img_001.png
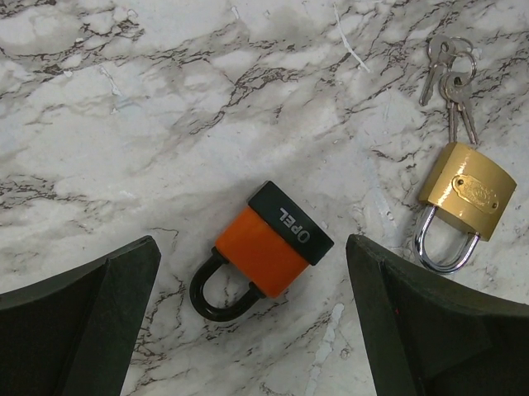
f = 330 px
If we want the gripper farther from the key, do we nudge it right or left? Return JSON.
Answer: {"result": "left"}
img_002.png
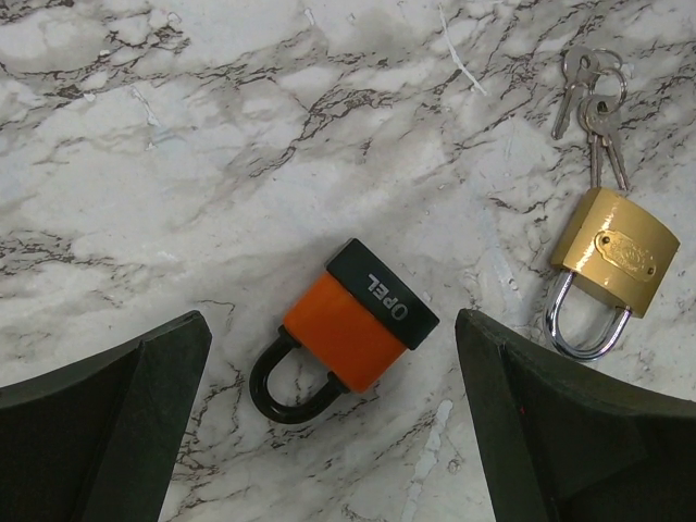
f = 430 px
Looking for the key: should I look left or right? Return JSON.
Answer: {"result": "right"}
